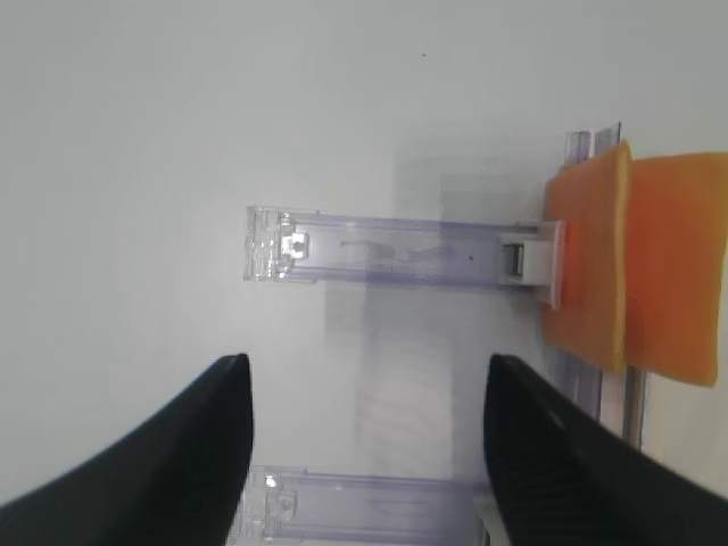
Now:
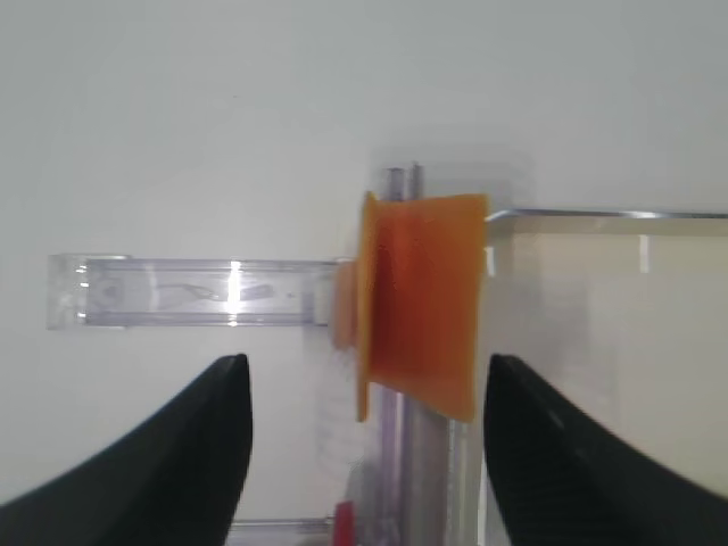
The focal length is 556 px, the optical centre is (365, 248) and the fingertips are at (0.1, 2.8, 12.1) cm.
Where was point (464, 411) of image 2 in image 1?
[707, 370]
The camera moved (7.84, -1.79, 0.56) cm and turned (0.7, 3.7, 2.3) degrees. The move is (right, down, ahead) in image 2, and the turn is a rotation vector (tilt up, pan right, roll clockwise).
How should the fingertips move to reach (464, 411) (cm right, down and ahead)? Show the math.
Same point in image 1: (707, 370)
Lens distortion: small
Corrected for the turn = (707, 370) rotated by (-0.7, -3.7, -2.3) degrees = (665, 360)
Disparity in x = 665 - 464 = 201 px
Pixels from centre = 665 - 365 = 300 px
Depth = (focal length · move right - pixels from centre · move ahead) / disparity = (556 · 7.84 - 300 · 0.56) / 201 = (4359.04 - 168) / 201 = 4191.04 / 201 = 20.9 cm
Right of the camera = (x - centre x) · depth / focal length = (464 - 365) · 20.9 / 556 = 3.7 cm
Down from the camera = (y - centre y) · depth / focal length = (411 - 248) · 20.9 / 556 = 6.1 cm
Offset = (right, down, depth) - fingertips = (3.7, 6.1, 20.9) - (0.1, 2.8, 12.1) = (3.6, 3.3, 8.8) cm
If I closed now, would that point be between the fingertips? no
